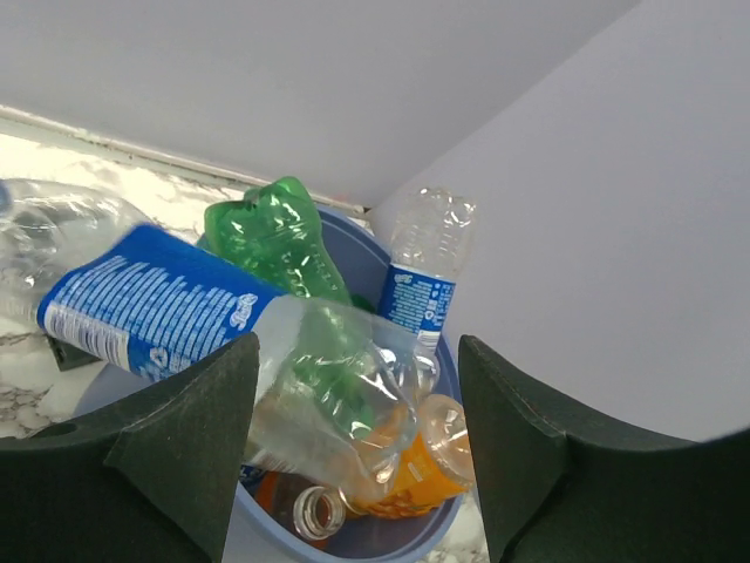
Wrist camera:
If this picture were projected onto a screen, which side would the bin at 256,538 be on for the audience in front: left or right?
a) right
b) left

b

Which word, left or right, makes 'the bottle at 430,241 is not to the ___ of the gripper' false from the camera's view?
a) right
b) left

a

